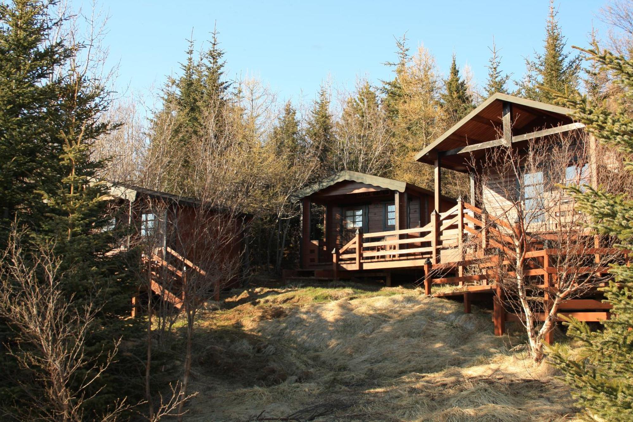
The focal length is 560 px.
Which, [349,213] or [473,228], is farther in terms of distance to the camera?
[349,213]

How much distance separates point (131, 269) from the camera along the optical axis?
34.0 feet

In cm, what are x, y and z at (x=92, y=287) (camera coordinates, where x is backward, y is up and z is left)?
(-955, -129, 380)

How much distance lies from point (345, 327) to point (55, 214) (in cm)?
756

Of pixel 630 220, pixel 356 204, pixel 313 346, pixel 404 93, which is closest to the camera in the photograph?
pixel 630 220

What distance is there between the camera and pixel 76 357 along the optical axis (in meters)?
8.85

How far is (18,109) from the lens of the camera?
1071cm

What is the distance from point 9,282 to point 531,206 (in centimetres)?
911

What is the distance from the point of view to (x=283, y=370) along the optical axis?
484 inches

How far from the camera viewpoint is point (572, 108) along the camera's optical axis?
7.86 m

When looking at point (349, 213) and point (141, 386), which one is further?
point (349, 213)

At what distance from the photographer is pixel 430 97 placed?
32.6 m

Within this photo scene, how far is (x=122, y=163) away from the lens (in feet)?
81.5

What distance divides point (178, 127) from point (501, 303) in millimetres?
22500

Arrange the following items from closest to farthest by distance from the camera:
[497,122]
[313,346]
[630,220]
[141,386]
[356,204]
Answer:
[630,220]
[141,386]
[313,346]
[497,122]
[356,204]

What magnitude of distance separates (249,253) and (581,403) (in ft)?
59.9

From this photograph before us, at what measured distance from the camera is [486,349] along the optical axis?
39.1 ft

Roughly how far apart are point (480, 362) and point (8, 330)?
862cm

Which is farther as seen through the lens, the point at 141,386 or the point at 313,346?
the point at 313,346

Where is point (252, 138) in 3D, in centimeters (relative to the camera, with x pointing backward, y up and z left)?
(-2698, 346, 309)

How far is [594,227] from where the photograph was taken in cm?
602

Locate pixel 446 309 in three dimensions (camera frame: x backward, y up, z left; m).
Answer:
(-14.34, -2.52, -3.31)

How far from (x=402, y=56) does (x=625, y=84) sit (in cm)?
3254
